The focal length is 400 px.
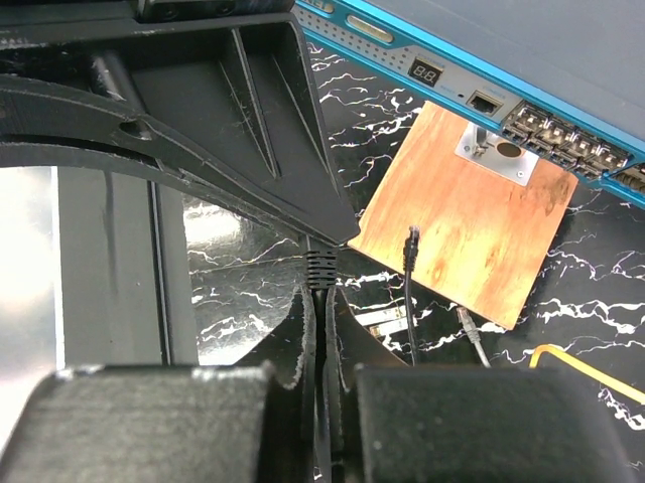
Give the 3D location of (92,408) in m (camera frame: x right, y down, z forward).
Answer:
(-0.019, 0.013, 0.032)

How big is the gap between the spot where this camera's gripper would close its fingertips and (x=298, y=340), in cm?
5.1

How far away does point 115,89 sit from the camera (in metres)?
0.104

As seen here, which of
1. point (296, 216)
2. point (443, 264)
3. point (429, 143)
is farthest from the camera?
point (429, 143)

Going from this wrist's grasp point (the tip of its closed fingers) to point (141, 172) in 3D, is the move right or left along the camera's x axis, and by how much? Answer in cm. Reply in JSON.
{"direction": "left", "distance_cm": 6.3}

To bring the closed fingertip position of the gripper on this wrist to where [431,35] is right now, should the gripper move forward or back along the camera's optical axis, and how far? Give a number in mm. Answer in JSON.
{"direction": "forward", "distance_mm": 36}

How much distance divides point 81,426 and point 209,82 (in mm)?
120

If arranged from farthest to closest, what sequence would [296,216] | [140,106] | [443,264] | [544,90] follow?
[443,264] > [544,90] > [296,216] > [140,106]

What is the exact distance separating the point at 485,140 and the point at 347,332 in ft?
1.548

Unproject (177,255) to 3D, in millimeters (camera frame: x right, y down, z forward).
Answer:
(-191, 12, 506)

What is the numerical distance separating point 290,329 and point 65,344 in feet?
1.645

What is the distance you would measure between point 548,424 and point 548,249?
0.522 m

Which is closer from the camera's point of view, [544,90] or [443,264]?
[544,90]

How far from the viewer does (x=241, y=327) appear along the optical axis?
1.587 feet

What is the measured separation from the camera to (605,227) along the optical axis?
50.0 centimetres

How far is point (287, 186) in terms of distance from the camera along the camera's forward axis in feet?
0.449

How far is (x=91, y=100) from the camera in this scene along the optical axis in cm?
9.9

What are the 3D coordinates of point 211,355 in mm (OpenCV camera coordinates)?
(-140, 134, 478)

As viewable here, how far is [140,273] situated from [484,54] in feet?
1.508

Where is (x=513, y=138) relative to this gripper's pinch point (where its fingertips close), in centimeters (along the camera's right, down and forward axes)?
(10.4, -7.8, 6.4)

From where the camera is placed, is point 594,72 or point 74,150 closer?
point 74,150

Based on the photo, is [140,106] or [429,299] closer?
[140,106]

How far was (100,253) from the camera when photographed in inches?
19.88

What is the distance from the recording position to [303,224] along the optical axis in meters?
0.139

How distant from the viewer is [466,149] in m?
0.510

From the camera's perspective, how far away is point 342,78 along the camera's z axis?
0.551 m

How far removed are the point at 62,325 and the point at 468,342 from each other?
1.639ft
